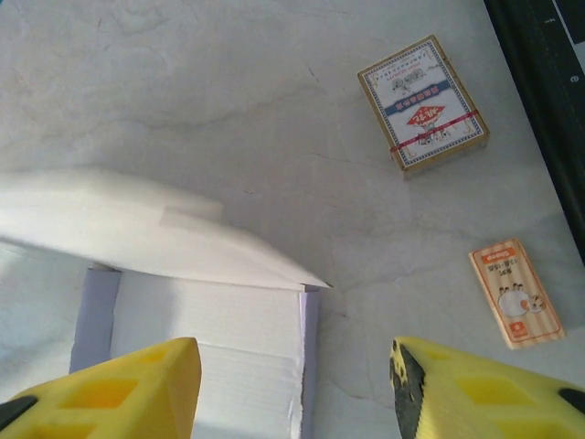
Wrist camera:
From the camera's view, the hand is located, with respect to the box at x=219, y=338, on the right.
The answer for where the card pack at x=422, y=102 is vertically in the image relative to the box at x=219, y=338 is up.
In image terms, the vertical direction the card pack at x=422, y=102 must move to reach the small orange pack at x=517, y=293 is down.
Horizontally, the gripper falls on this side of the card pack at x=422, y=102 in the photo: left
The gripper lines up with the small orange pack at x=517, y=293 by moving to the right.
